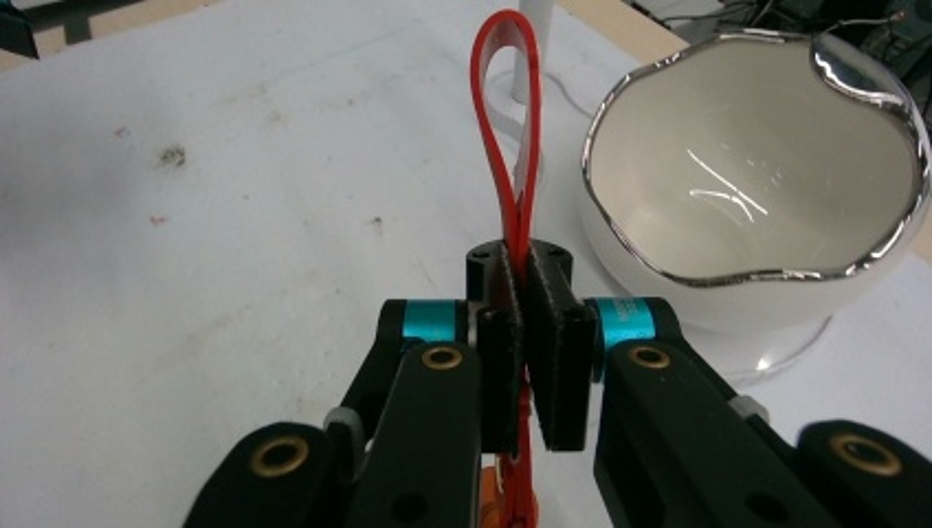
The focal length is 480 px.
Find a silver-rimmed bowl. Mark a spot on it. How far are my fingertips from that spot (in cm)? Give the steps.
Where the fingertips would meet: at (503, 291), depth ≈ 11.2 cm
Silver-rimmed bowl: at (759, 174), depth ≈ 24.3 cm
Forward = object depth − fingertip depth = 24.3 − 11.2 = 13.1 cm
Right of the fingertips ≈ 14.1 cm
Down from the fingertips ≈ -5.2 cm
Total distance = √(forward² + right² + down²) = √(13.1² + 14.1² + (-5.2)²) = 19.9 cm
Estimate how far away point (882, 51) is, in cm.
119.0
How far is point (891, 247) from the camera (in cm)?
16.2
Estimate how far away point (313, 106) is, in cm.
34.9
